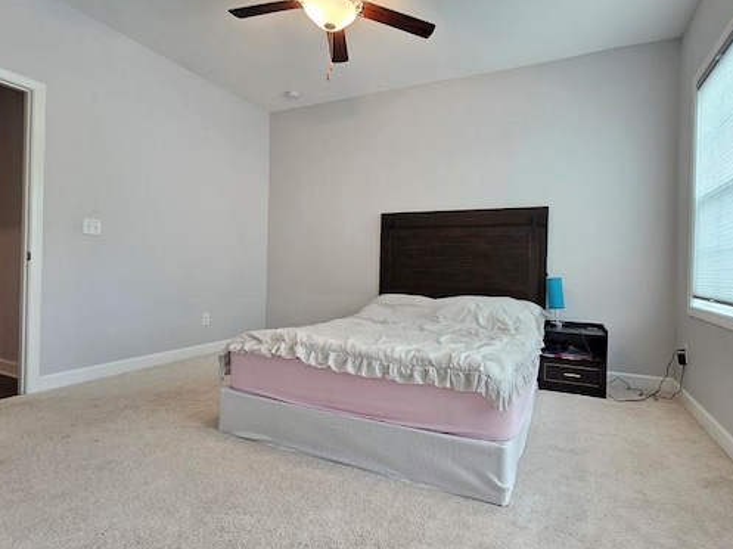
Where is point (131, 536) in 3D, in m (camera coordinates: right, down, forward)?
(-0.77, 0.87, 1.39)

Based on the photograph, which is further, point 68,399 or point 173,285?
point 173,285

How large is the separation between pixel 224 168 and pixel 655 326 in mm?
4260

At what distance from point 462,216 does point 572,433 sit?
208cm

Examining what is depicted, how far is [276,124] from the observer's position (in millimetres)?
4761

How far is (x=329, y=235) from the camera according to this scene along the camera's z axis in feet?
14.6

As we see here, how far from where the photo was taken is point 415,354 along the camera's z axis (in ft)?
5.69

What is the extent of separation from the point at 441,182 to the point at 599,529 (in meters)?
3.03

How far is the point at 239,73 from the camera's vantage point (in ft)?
12.5

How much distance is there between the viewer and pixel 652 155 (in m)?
3.01

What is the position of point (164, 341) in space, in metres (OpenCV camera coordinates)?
(-1.84, 0.61, 3.77)

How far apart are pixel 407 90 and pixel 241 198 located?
2133 millimetres

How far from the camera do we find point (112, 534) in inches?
54.9

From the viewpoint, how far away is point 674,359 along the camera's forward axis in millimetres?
2909

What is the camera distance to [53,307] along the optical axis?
2.99m

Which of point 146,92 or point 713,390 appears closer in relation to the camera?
point 713,390

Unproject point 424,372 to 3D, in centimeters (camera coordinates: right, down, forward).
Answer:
(25, 42, 169)

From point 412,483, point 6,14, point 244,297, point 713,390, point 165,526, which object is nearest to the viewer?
point 165,526

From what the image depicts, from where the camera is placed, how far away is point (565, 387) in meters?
2.93

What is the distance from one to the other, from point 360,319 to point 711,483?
221 centimetres

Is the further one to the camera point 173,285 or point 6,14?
point 173,285

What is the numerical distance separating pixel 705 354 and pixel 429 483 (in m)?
1.93

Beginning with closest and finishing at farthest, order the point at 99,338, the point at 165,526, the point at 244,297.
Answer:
the point at 165,526 → the point at 99,338 → the point at 244,297
